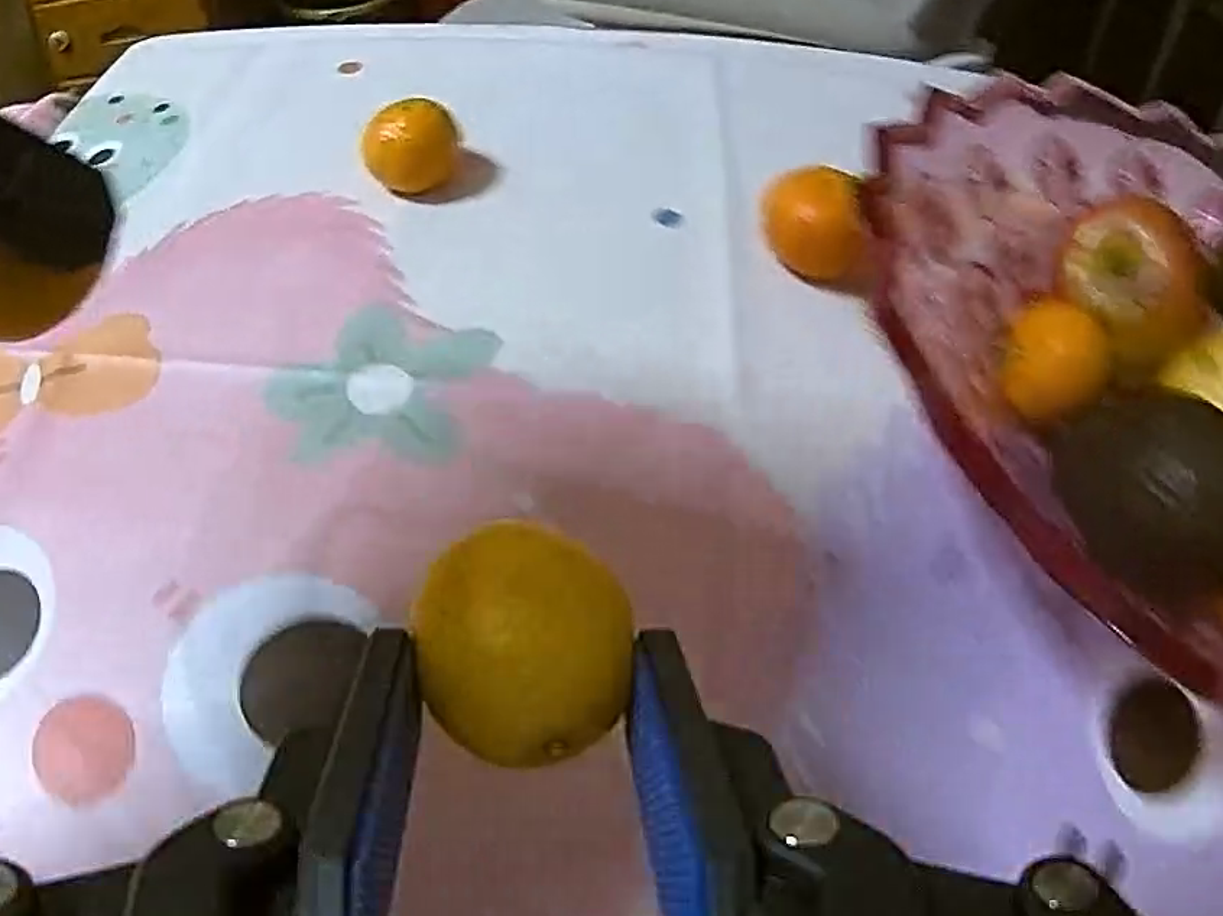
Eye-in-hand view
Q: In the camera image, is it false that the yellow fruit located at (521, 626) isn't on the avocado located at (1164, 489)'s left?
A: Yes.
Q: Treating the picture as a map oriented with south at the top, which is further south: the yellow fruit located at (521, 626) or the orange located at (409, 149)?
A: The orange.
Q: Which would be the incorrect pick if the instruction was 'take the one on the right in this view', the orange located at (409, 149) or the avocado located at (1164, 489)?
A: The orange.
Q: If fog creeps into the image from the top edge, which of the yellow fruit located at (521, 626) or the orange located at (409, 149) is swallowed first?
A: The orange.
